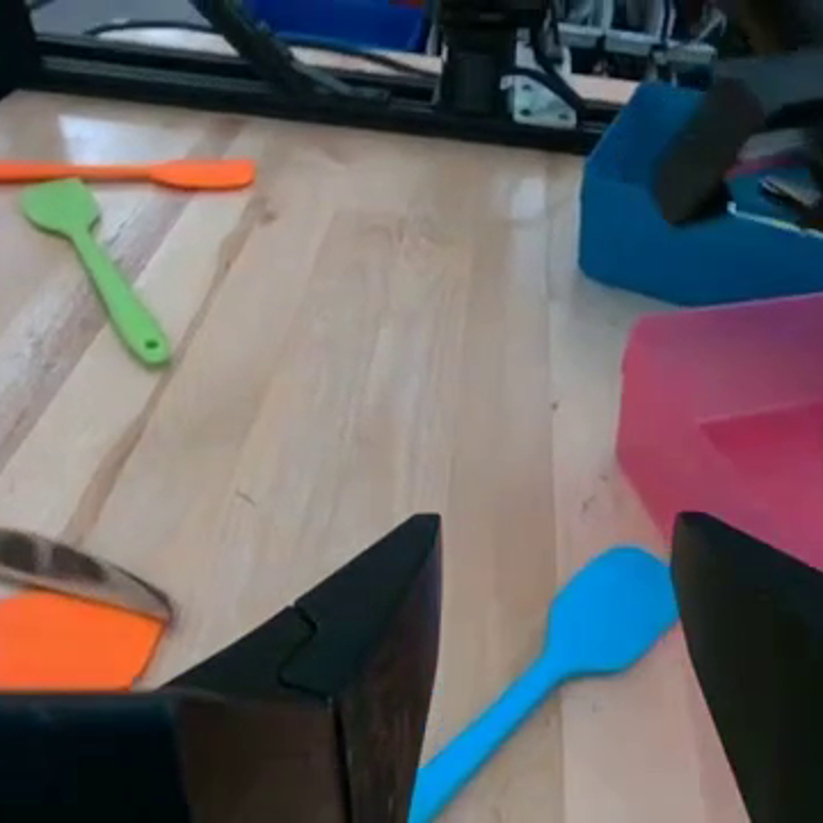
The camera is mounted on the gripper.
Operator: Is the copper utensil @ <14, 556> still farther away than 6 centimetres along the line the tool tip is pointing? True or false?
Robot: true
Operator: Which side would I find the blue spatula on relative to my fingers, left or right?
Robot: To line up with the blue spatula, the gripper must shift right.
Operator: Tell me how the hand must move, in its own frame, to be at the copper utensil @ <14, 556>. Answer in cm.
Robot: Using the gripper's own axes, the move from the fingertips to the copper utensil @ <14, 556> is 18.8 centimetres to the left, 9.2 centimetres down and 14.6 centimetres forward.
